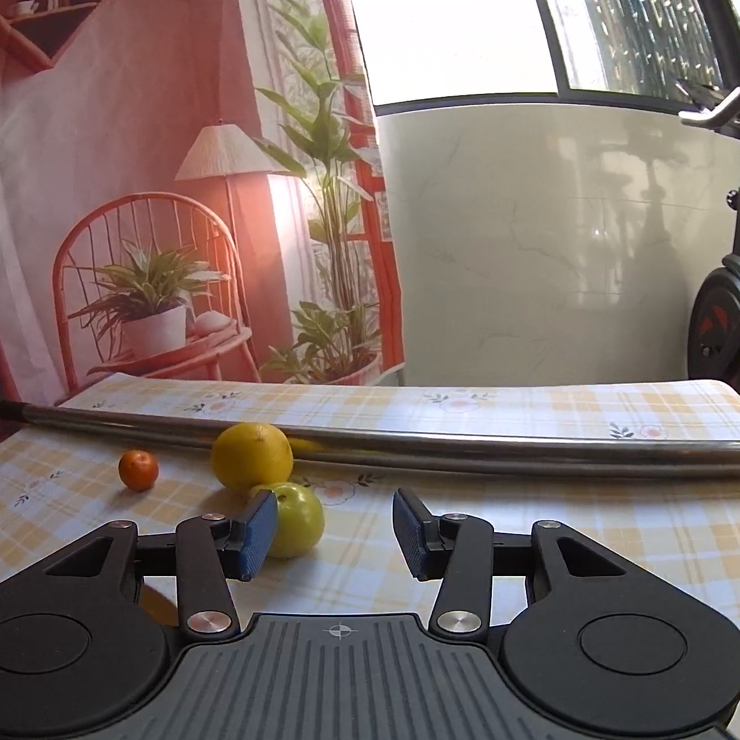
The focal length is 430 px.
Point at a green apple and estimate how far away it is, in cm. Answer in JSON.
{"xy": [302, 522], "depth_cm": 23.3}
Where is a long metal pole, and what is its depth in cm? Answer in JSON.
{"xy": [410, 451], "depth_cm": 30.3}
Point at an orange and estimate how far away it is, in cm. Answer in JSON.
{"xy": [138, 468], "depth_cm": 32.8}
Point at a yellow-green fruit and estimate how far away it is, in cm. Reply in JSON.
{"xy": [248, 453], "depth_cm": 29.1}
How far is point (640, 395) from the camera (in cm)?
35.2
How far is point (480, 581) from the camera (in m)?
0.069
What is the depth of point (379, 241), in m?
1.134
